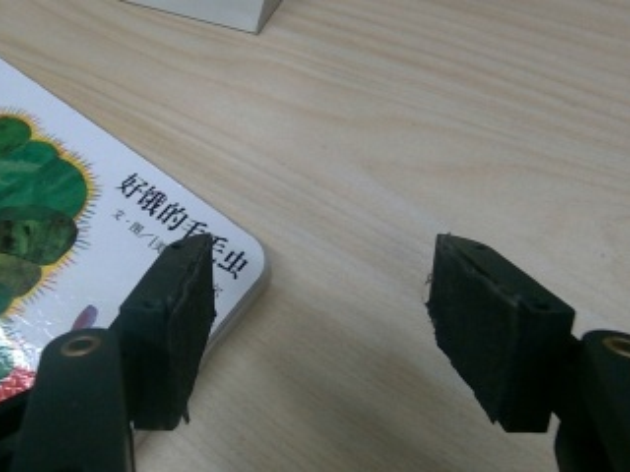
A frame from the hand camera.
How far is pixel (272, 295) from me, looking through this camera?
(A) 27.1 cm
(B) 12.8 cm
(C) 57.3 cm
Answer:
B
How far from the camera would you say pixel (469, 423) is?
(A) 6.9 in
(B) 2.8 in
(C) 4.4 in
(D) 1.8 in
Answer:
C
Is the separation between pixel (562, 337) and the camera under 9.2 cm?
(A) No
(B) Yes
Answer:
B
